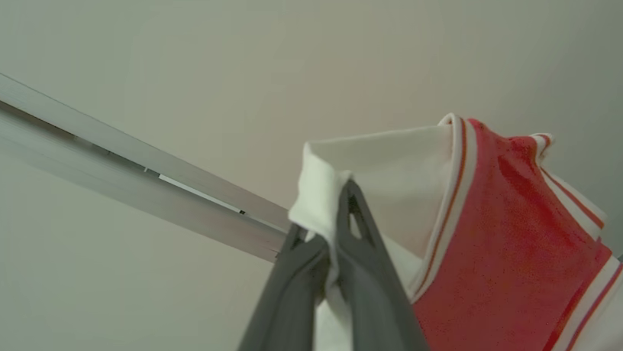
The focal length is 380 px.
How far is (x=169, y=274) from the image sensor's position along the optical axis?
48.6 cm

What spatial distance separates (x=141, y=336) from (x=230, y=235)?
0.222 meters

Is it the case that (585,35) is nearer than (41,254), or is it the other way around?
(585,35)

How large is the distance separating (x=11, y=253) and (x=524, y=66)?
61.2 centimetres

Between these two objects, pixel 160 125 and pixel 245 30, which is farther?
pixel 160 125

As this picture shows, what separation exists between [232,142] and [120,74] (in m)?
0.124

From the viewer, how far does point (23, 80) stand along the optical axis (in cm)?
35.7

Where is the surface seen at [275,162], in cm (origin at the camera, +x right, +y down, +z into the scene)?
(-3.8, -1.4, 41.3)

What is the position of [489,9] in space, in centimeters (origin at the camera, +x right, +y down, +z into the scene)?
(16.4, -15.3, 33.6)

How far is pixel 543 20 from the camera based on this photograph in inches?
13.40

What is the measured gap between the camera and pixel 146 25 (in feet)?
1.110

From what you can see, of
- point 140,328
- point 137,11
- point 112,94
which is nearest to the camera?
point 137,11

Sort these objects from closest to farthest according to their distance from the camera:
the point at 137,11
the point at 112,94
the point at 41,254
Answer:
the point at 137,11, the point at 112,94, the point at 41,254

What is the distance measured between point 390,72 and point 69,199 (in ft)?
1.237

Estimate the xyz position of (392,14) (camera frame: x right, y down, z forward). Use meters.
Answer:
(0.075, -0.148, 0.338)

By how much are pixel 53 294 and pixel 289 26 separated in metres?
0.455

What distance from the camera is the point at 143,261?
18.67 inches

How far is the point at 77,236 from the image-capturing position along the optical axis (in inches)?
17.77

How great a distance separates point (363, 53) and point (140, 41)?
0.209 m

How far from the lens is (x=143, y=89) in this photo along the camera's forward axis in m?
0.369

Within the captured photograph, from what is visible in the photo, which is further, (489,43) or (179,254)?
(179,254)

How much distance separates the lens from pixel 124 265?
0.476 m

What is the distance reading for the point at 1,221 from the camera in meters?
0.431
